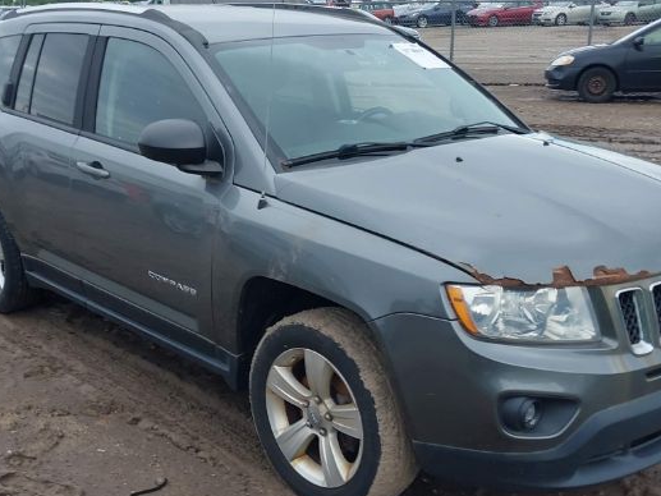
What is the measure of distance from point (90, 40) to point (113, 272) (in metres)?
1.21

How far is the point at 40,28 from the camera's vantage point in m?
5.02

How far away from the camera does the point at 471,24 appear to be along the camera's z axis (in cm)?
3591

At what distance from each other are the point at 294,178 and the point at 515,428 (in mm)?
1272

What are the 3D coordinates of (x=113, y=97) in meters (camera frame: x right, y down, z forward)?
(-1.06, -0.73, 4.40)

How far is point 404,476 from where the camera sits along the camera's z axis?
3.28 metres

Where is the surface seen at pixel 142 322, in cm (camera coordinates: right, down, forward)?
(-90, 36, 432)

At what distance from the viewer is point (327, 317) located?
3.33 metres

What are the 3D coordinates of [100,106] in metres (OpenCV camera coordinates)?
(-1.13, -0.69, 4.44)

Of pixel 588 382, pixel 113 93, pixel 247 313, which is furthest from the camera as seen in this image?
pixel 113 93

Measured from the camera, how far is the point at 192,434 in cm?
415

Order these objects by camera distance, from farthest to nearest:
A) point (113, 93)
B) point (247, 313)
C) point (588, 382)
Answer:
point (113, 93), point (247, 313), point (588, 382)

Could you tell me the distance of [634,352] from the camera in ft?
9.81

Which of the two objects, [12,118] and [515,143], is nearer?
[515,143]

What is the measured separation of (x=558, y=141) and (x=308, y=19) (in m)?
1.41

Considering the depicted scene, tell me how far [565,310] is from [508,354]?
245mm

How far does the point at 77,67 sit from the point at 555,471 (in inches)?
122

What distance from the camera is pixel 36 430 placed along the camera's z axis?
4.19m

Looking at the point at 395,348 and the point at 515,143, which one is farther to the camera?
the point at 515,143

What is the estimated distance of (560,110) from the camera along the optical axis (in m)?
14.4

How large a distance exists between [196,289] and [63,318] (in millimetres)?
2074

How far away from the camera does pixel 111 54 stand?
4447mm

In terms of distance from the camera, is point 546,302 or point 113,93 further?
point 113,93
